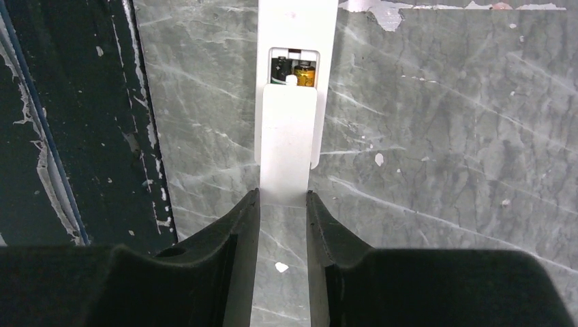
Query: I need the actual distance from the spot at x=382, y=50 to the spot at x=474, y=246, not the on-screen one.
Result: The vector from the spot at x=382, y=50 to the spot at x=474, y=246 has a length of 0.157 m.
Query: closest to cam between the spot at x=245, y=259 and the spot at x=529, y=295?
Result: Of the spot at x=245, y=259 and the spot at x=529, y=295, the one in front from the camera's view is the spot at x=529, y=295.
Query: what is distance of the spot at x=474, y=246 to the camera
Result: The spot at x=474, y=246 lies at roughly 0.212 m from the camera.
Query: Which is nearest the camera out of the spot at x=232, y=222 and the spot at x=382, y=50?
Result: Comparing the spot at x=232, y=222 with the spot at x=382, y=50, the nearer to the camera is the spot at x=232, y=222.
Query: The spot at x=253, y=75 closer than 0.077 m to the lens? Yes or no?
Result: no
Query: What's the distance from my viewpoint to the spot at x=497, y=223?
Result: The spot at x=497, y=223 is at a depth of 0.204 m.
